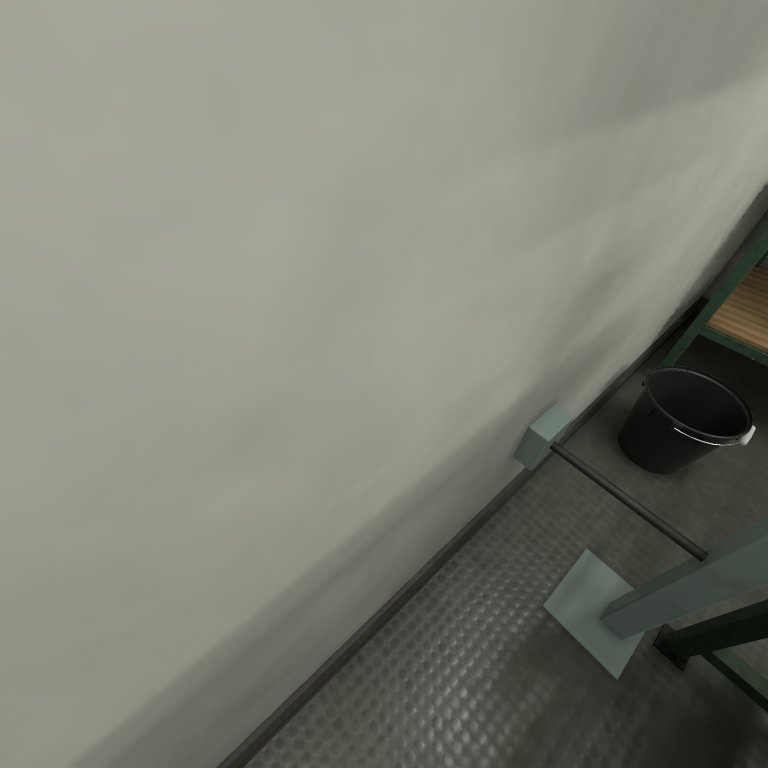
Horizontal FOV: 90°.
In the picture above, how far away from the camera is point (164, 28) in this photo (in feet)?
0.346

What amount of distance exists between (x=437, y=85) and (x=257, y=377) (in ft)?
0.538

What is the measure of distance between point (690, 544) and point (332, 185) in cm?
86.0

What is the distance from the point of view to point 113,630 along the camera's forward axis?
9.83 inches

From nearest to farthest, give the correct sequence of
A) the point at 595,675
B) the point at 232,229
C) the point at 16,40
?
the point at 16,40 < the point at 232,229 < the point at 595,675

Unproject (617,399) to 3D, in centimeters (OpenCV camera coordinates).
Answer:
(89.5, 5.9, 146.9)

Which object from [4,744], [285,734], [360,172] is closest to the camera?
[360,172]

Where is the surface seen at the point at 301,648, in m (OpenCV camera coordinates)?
(-0.131, 0.419, 0.607)

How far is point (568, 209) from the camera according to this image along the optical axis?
337 millimetres

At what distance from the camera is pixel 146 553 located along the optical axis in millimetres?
227

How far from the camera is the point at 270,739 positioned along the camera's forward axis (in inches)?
31.36

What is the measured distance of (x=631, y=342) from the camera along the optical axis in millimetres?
1109

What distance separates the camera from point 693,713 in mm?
846

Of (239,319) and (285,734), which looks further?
(285,734)

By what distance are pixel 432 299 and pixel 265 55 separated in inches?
6.83

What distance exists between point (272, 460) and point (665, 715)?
3.713 feet

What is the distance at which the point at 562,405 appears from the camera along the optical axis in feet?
3.074

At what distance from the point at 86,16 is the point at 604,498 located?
1403 millimetres

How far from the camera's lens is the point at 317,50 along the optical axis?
134 millimetres

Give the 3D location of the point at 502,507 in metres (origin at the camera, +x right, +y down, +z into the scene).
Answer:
(0.358, 0.373, 1.158)

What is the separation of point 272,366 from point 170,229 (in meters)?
0.086

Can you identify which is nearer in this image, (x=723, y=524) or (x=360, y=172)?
(x=360, y=172)

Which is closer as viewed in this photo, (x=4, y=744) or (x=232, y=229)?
(x=232, y=229)
